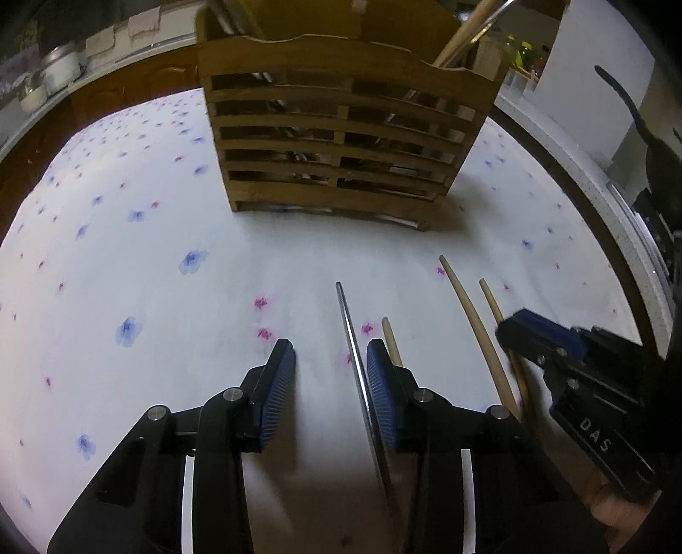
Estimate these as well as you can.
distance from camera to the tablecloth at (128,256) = 14.0 centimetres
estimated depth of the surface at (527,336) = 11.3 centimetres
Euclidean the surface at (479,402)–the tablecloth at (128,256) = 23.7 centimetres
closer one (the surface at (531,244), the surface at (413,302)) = the surface at (413,302)
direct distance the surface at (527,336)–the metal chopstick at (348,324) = 10.3 centimetres
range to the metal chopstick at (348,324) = 13.6 centimetres
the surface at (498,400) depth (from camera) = 11.9 centimetres
